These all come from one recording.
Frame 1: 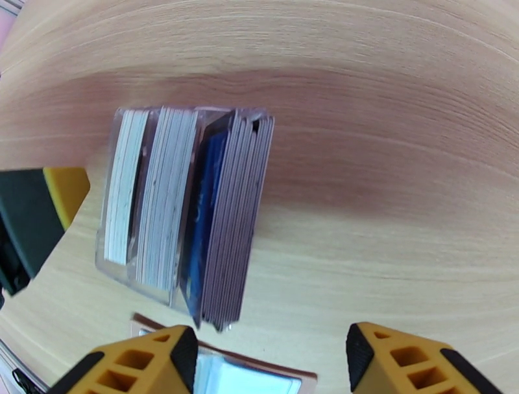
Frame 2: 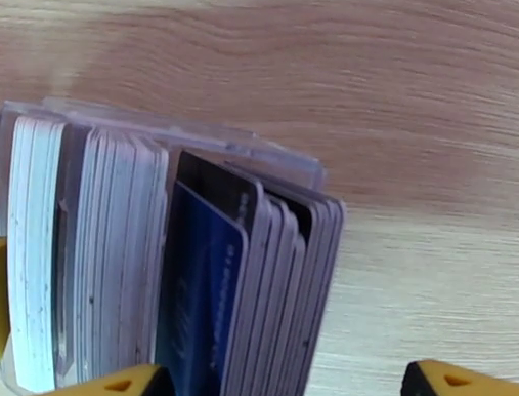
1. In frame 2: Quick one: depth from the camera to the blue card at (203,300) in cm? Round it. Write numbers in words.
Nine centimetres.
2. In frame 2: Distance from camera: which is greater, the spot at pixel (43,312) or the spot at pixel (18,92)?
The spot at pixel (18,92).
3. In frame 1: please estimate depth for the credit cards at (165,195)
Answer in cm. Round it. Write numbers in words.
Twelve centimetres.
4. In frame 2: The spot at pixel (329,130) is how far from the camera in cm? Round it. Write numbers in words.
Fourteen centimetres.
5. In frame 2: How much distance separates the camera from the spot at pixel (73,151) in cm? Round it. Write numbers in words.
Ten centimetres.
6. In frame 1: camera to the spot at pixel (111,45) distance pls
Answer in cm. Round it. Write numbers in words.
Nineteen centimetres.
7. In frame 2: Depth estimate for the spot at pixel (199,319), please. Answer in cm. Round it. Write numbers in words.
Nine centimetres.
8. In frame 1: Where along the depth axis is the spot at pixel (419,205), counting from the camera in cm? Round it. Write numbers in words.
Seventeen centimetres.
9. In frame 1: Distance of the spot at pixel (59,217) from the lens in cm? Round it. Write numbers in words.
Eleven centimetres.
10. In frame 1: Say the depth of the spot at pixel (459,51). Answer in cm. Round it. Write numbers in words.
Sixteen centimetres.
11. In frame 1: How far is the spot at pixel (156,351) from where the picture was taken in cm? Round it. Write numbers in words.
Seven centimetres.
